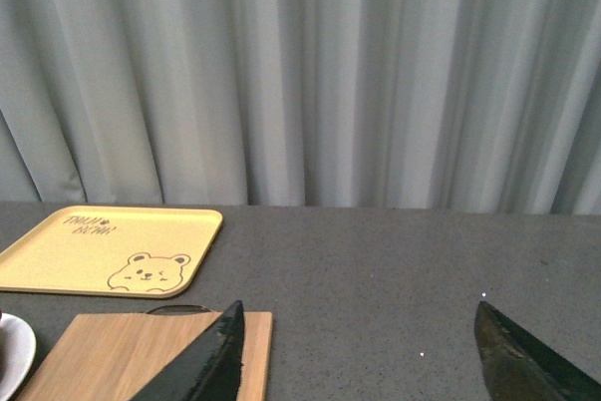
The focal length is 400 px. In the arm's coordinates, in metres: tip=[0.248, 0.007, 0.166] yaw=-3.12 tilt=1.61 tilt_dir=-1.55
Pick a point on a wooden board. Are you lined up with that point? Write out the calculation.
Wooden board: pixel (107, 356)
Where the gripper would land, going straight down: below the picture
Gap right in the picture ≈ -0.250 m
Gap up in the picture ≈ 0.234 m
Picture right, in the arm's axes = (cos(yaw), sin(yaw)) = (cos(-3.12), sin(-3.12)) = (-1.000, -0.022)
Picture up, in the arm's axes = (-sin(yaw), cos(yaw)) = (0.022, -1.000)
Move = gap right · picture right + gap up · picture up = -0.250 · (-1.000, -0.022) + 0.234 · (0.022, -1.000) = (0.255, -0.229) m
Goal = tip + move = (0.248, 0.007) + (0.255, -0.229) = (0.503, -0.222) m
Distance to move = √(0.255² + (-0.229)²) = 0.343 m
Lined up (within 0.02 m)? 0.343 ≥ 0.02, so no
